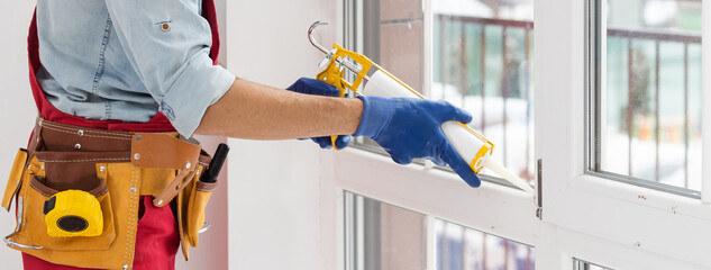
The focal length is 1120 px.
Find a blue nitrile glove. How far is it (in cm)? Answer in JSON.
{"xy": [415, 131], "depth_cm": 160.5}
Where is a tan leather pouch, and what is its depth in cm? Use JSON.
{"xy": [192, 210], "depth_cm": 170.7}
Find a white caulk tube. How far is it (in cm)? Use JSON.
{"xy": [452, 131], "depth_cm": 161.6}
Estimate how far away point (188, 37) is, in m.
1.47
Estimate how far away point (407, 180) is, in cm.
191.1
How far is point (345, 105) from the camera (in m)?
1.55
